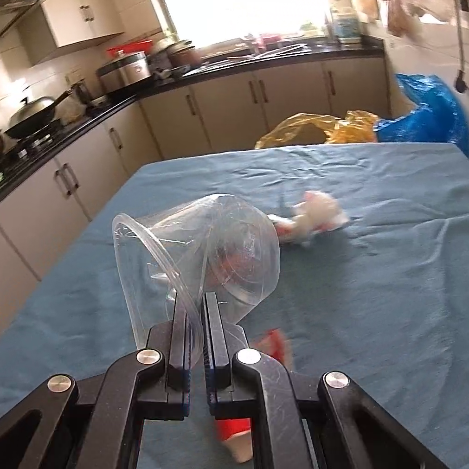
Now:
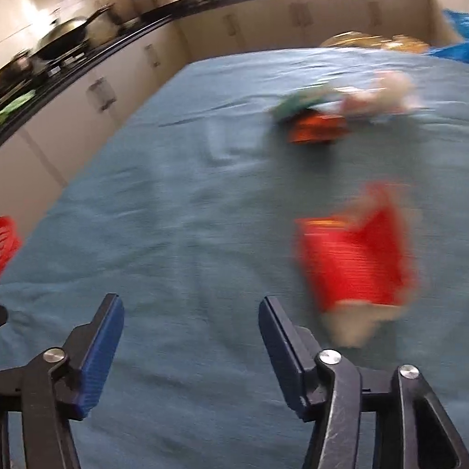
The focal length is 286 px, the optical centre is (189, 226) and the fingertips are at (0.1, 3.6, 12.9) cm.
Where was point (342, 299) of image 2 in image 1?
[235, 432]
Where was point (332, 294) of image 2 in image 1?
[230, 428]
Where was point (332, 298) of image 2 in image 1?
[229, 432]
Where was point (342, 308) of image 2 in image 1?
[236, 439]
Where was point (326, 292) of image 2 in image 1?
[223, 427]
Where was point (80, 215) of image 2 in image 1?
[39, 330]
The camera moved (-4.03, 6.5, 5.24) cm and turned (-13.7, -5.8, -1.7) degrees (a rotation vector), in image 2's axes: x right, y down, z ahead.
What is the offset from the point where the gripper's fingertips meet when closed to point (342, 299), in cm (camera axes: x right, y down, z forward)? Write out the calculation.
In image 1: (235, 432)
Lens distortion: too large to triangulate
Depth by eye ≈ 13.6 cm
Right of the camera ≈ 8.3 cm
Down from the camera ≈ 4.0 cm
From the fingertips = (right, down, depth) - fingertips = (8.3, 4.0, 13.6) - (0.1, 3.6, 12.9) = (8.2, 0.4, 0.7) cm
Between the fingers? no
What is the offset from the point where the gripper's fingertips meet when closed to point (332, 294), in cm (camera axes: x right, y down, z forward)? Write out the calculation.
In image 1: (230, 428)
Lens distortion: too large to triangulate
Depth by eye ≈ 14.1 cm
Right of the camera ≈ 7.9 cm
Down from the camera ≈ 3.8 cm
From the fingertips = (right, down, depth) - fingertips = (7.9, 3.8, 14.1) - (0.1, 3.6, 12.9) = (7.8, 0.2, 1.2) cm
Between the fingers? no
